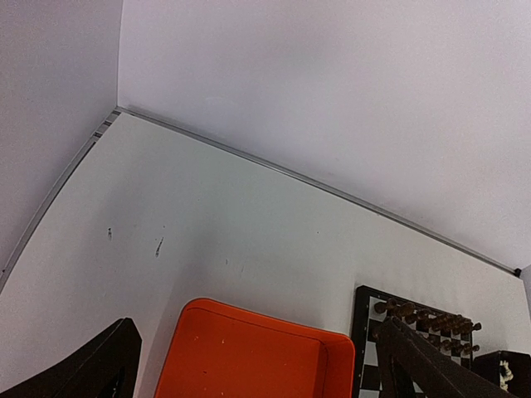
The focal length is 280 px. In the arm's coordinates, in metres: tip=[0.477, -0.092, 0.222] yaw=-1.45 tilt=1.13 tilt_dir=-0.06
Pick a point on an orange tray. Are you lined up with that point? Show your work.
Orange tray: at (229, 351)
Spot straight below the gripper: (182, 362)
Offset right in the image ~ 0.049 m
Offset up in the image ~ 0.016 m
Image right, in the arm's axes = (cos(yaw), sin(yaw)) = (cos(-1.45), sin(-1.45)) = (0.121, -0.993)
Image up, in the arm's axes = (-sin(yaw), cos(yaw)) = (0.993, 0.121)
Move = offset right * image right + offset up * image up = 0.049 * (0.121, -0.993) + 0.016 * (0.993, 0.121) = (0.022, -0.047) m
Target = tip + move = (0.477, -0.092) + (0.022, -0.047) = (0.499, -0.139) m
Distance to move = sqrt(0.022**2 + (-0.047)**2) = 0.052 m
Lined up (within 0.02 m)? 0.052 >= 0.02, so no
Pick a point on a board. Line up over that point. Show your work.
Board: at (367, 385)
Spot straight below the gripper: (182, 362)
Offset right in the image ~ 0.223 m
Offset up in the image ~ -0.034 m
Image right, in the arm's axes = (cos(yaw), sin(yaw)) = (cos(-1.45), sin(-1.45)) = (0.121, -0.993)
Image up, in the arm's axes = (-sin(yaw), cos(yaw)) = (0.993, 0.121)
Move = offset right * image right + offset up * image up = 0.223 * (0.121, -0.993) + (-0.034) * (0.993, 0.121) = (-0.007, -0.226) m
Target = tip + move = (0.477, -0.092) + (-0.007, -0.226) = (0.470, -0.318) m
Distance to move = sqrt((-0.007)**2 + (-0.226)**2) = 0.226 m
Lined up already (within 0.02 m)? 0.226 >= 0.02, so no
